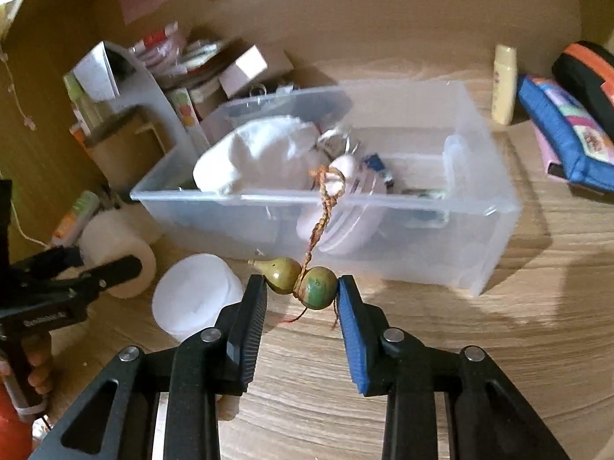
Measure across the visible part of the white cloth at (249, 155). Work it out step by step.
Physical span ≈ 8.4 cm
Endpoints: (200, 158), (319, 151)
Span in the image = √((319 - 200)² + (158 - 151)²) = 119 px
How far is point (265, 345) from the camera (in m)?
0.158
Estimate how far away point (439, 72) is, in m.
0.285
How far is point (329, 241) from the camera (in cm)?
15.4
